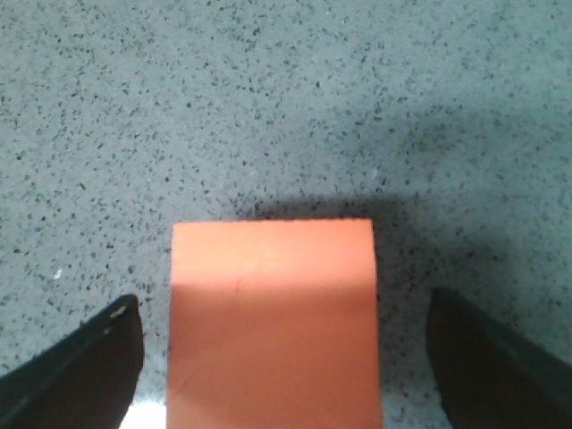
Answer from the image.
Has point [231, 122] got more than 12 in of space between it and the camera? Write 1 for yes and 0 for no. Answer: 0
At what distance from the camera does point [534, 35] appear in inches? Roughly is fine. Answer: 8
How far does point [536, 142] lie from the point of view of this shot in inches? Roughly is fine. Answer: 8
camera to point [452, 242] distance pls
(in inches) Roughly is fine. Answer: 7
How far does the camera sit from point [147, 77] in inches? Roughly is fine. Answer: 8
